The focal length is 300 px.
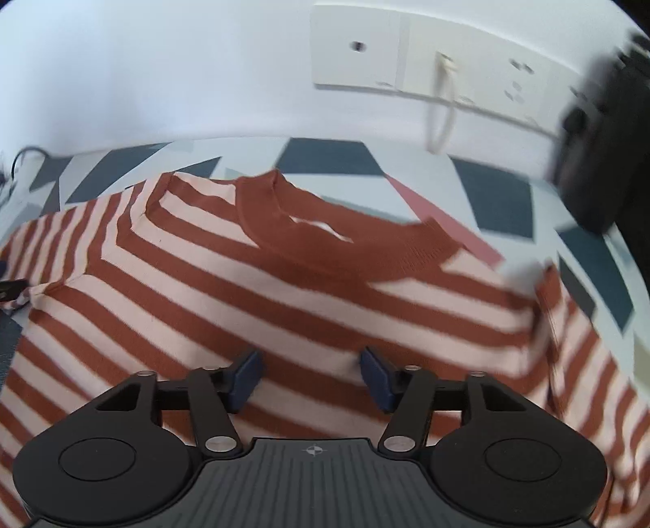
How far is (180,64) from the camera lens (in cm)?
25.0

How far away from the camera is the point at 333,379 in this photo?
15.4 centimetres

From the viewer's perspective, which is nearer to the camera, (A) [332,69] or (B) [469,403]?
(B) [469,403]

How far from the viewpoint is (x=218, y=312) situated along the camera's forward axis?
0.588 ft

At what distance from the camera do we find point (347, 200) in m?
0.249

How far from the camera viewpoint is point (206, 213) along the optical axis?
234 mm

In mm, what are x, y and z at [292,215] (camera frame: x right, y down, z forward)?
(-14, -51, 227)

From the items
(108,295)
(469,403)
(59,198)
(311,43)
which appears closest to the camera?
(469,403)

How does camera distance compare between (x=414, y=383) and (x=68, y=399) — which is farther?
(x=68, y=399)

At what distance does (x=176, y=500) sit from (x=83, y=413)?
0.039 metres

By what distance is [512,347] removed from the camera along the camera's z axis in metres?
0.162

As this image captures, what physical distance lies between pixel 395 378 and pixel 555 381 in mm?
132

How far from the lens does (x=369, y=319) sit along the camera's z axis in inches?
6.87

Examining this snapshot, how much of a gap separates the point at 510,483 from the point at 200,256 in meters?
0.213

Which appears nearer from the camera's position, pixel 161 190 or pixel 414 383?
pixel 414 383

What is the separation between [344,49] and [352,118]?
7.9 cm

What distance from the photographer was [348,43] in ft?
0.719

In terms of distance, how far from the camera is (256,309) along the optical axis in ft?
0.589

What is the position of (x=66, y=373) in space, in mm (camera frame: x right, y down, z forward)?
(-169, 63, 152)

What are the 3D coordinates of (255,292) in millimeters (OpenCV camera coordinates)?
(-35, 6, 187)

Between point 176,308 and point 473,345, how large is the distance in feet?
0.616

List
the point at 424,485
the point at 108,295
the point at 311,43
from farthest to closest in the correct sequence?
the point at 311,43 > the point at 108,295 > the point at 424,485

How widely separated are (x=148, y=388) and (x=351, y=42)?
12.10 inches
